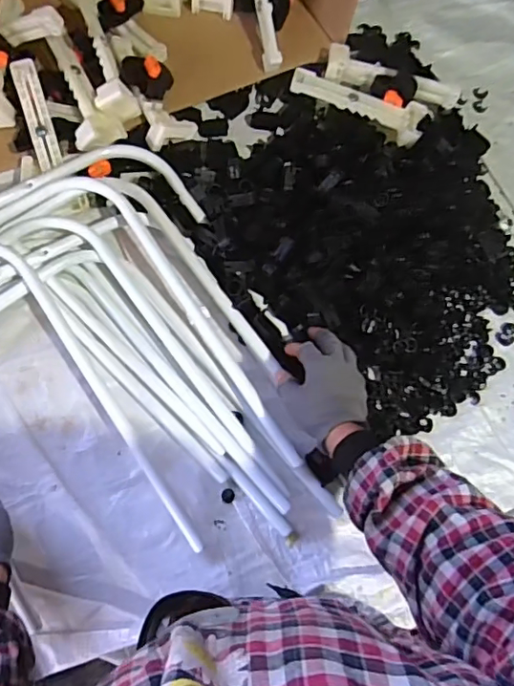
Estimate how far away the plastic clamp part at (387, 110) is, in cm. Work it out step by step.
Opposite edges: (290, 84), (459, 98)
Real span ≈ 24.8 cm
Span in the image = √((459 - 290)² + (98 - 84)²) = 170 px
Focal length ≈ 530 px
Distance = focal length × real span / span in the image = 530 × 24.8 / 170 = 77.3 cm
